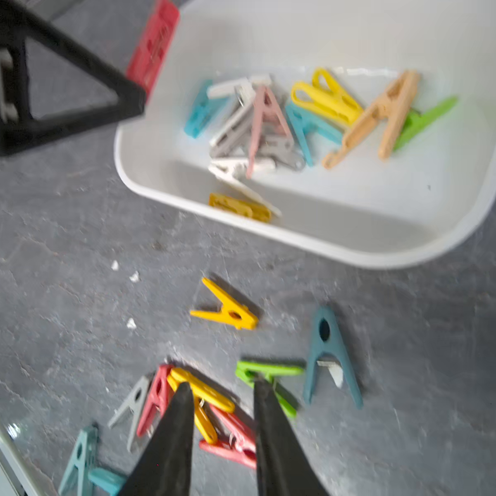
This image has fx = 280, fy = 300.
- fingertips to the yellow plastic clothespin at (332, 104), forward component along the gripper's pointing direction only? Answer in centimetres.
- Estimated 16.9 centimetres.
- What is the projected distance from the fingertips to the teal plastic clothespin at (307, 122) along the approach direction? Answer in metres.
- 0.175 metres ahead.
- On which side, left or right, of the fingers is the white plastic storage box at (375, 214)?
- I'm going with right.
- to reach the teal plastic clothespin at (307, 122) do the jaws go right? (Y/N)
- Y
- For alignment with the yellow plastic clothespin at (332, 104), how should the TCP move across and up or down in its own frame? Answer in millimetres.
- Move the gripper 84 millimetres right and 79 millimetres up.
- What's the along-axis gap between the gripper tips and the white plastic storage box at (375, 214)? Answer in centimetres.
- 12.3 centimetres from the fingertips.
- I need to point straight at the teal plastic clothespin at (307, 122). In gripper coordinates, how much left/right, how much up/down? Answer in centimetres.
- Aligning the claw with the teal plastic clothespin at (307, 122) in the gripper's own frame takes 6.9 centimetres right and 6.6 centimetres up.
